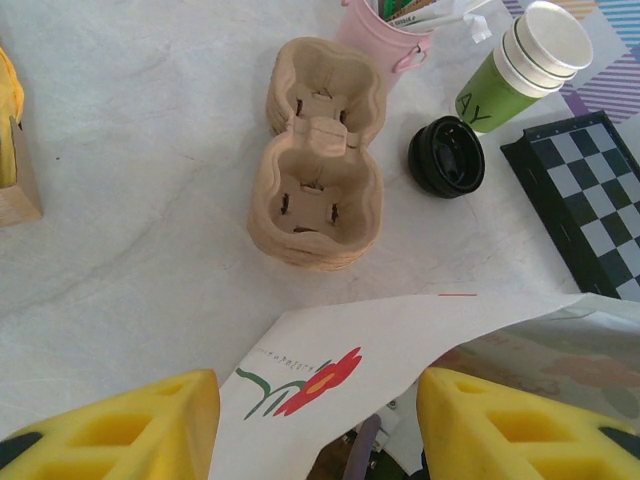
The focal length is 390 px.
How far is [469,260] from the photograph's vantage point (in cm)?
44.7

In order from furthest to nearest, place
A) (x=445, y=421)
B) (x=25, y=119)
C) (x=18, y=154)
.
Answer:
(x=25, y=119), (x=18, y=154), (x=445, y=421)

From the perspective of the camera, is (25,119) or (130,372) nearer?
(130,372)

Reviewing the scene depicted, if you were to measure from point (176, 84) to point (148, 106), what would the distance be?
0.04m

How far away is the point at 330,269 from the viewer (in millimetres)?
337

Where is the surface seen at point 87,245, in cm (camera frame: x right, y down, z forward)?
(-18.9, 0.4, 32.5)

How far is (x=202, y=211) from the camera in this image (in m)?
0.37

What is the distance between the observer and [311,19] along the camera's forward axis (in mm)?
499

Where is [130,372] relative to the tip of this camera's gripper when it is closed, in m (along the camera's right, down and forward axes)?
(-0.144, 0.067, 0.211)

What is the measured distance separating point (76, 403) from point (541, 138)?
1.872 ft

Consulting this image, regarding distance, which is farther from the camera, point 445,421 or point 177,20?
point 177,20

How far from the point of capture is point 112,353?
30.4 centimetres

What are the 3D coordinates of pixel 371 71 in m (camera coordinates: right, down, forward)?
(0.055, -0.164, 0.377)

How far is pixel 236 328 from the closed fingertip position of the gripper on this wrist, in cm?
26.0

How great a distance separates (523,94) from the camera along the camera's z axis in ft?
1.41

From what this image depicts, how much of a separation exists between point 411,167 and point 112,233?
0.31 metres

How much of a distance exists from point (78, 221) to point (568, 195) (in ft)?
1.76

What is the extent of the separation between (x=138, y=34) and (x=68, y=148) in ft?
0.50

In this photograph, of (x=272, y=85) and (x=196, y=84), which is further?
(x=196, y=84)

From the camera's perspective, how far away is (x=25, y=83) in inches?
13.92

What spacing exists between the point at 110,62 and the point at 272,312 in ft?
0.97

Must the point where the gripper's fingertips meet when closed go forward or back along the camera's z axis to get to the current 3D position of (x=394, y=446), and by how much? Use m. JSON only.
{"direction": "forward", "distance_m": 0.119}

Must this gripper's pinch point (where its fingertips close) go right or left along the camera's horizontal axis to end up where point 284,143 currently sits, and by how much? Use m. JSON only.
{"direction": "left", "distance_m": 0.026}

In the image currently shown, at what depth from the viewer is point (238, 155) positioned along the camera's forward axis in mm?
399

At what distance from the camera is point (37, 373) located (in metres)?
0.28

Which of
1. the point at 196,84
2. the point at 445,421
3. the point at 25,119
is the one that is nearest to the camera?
the point at 445,421

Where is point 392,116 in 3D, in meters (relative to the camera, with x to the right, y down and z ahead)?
(0.097, -0.154, 0.485)
